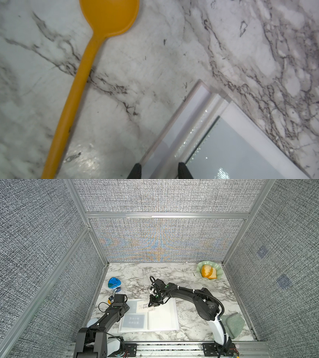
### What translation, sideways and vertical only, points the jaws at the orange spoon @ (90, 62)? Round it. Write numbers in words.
left by five centimetres, up by seven centimetres

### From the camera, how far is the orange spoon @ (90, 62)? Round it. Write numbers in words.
eight centimetres

